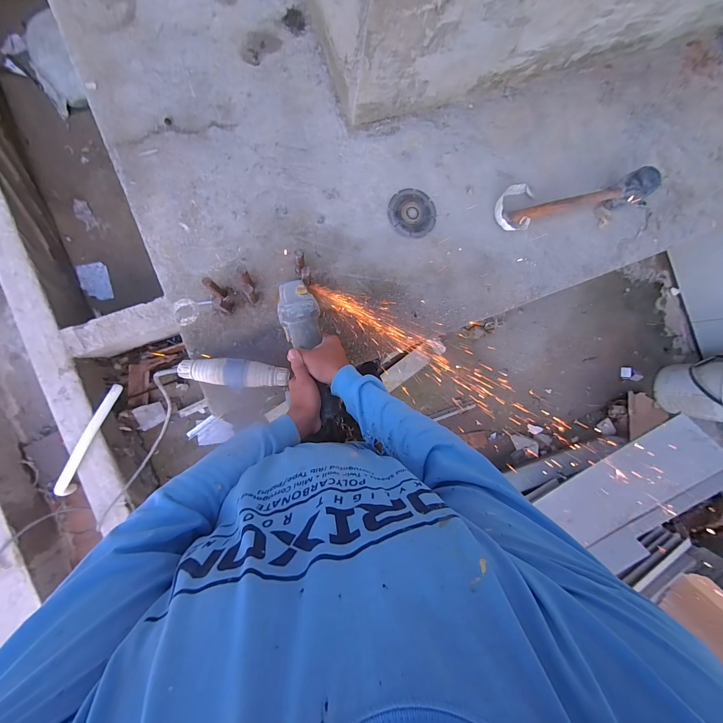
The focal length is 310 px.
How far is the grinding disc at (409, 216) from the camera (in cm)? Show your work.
Edges: (411, 188), (411, 237)
True size across the line of sight ≈ 10.6 cm
Size in the image = 237 − 188 = 49 px
Distance from the camera = focal length × true size / size in the image = 310 × 10.6 / 49 = 67.1 cm
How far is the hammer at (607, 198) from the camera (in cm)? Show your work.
Edges: (517, 226), (662, 176)
True size across the line of sight ≈ 33.1 cm
Size in the image = √((662 − 517)² + (226 − 176)²) = 153 px
Distance from the camera = focal length × true size / size in the image = 310 × 33.1 / 153 = 67.1 cm
